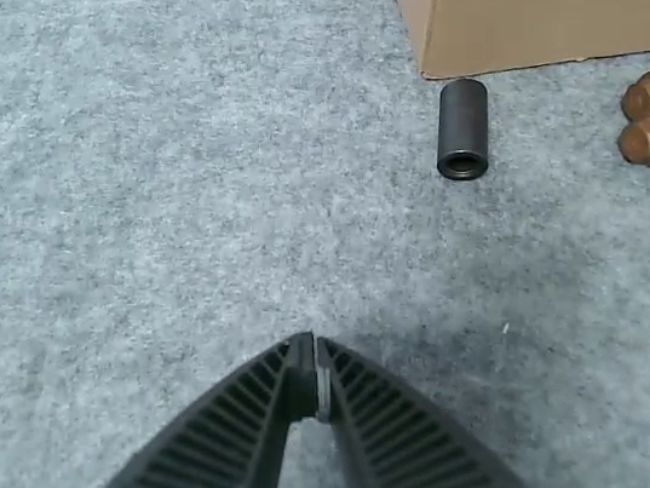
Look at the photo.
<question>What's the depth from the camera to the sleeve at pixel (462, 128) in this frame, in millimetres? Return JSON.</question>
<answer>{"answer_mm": 196}</answer>
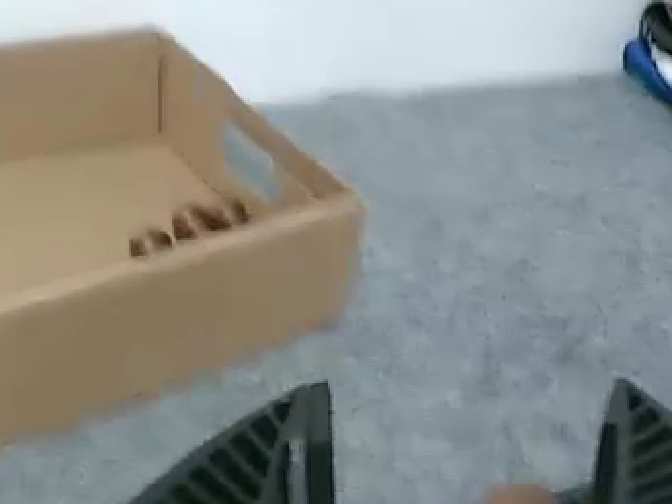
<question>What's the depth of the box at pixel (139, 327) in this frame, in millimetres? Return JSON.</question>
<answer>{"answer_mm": 345}</answer>
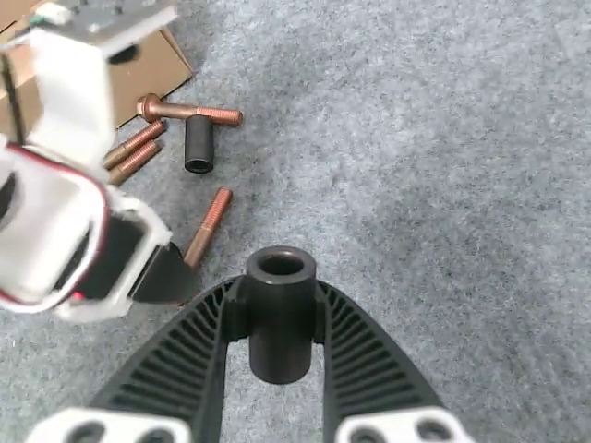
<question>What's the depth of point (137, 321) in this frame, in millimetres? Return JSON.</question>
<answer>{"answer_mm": 252}</answer>
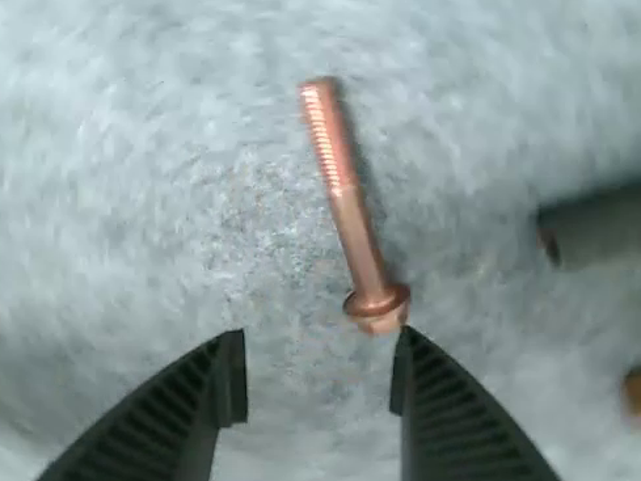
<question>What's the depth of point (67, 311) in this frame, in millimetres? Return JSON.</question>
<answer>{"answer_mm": 194}</answer>
